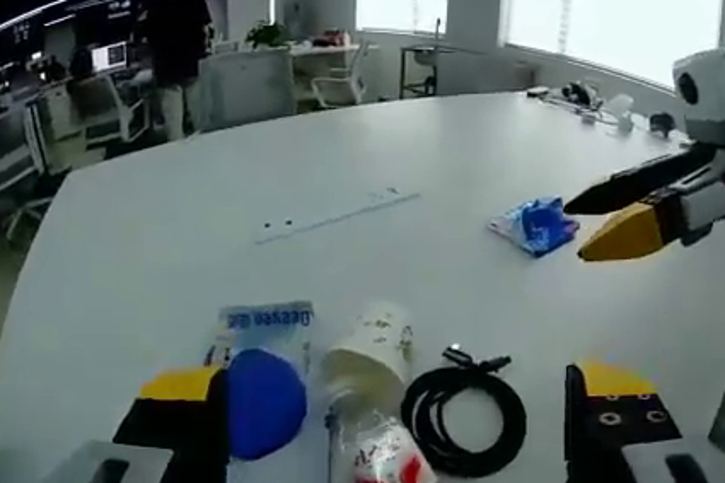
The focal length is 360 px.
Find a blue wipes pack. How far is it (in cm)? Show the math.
Position in the image: (534, 224)
Edges: (522, 205), (548, 254)
Span in pixels = √((548 - 522)² + (254 - 205)²) = 55 px
Physical span ≈ 8.2 cm
Distance from the camera = focal length · physical span / span in pixels = 360 · 8.2 / 55 = 53.7 cm
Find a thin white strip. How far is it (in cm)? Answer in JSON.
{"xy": [335, 214], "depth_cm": 56.3}
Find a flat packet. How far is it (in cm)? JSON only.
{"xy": [287, 478], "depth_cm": 21.1}
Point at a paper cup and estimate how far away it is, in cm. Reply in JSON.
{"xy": [367, 349], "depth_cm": 26.0}
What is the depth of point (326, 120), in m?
1.016
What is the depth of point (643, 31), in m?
1.721
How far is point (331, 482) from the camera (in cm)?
21.6
